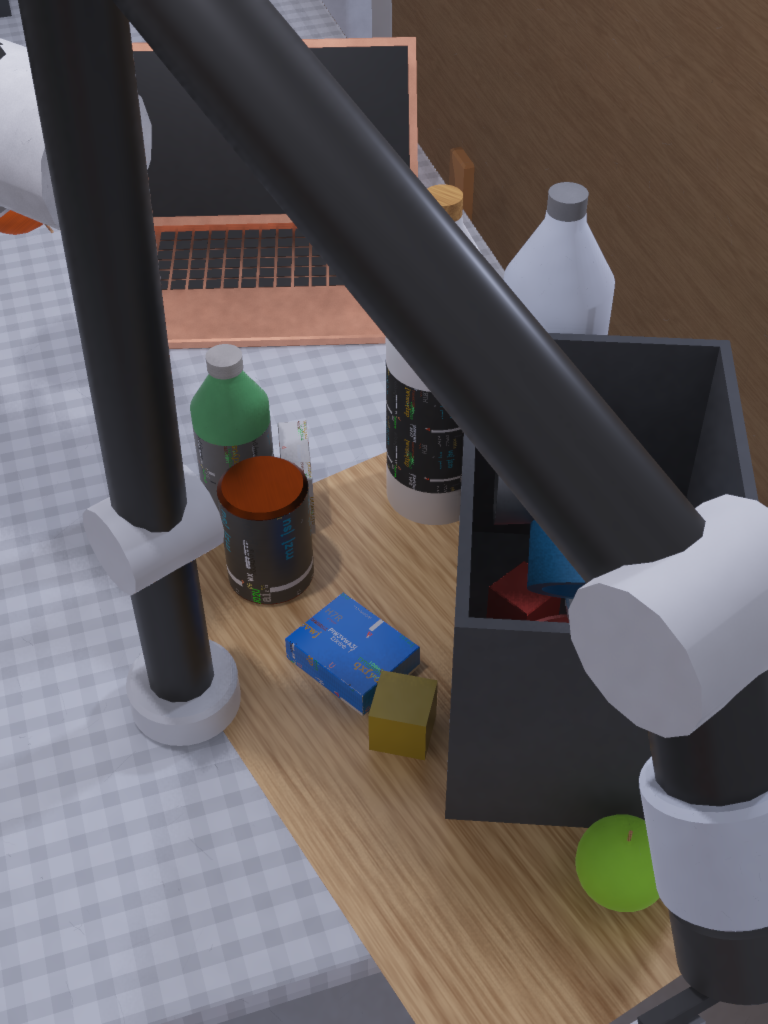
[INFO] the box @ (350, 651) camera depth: 103.9 cm.
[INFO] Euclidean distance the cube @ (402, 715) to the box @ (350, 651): 8.7 cm.
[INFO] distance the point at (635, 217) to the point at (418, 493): 68.4 cm.
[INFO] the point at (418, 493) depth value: 114.9 cm.
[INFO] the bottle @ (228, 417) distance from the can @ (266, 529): 10.7 cm.
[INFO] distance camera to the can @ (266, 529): 103.9 cm.
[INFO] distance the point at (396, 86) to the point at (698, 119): 33.8 cm.
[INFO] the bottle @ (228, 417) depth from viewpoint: 108.1 cm.
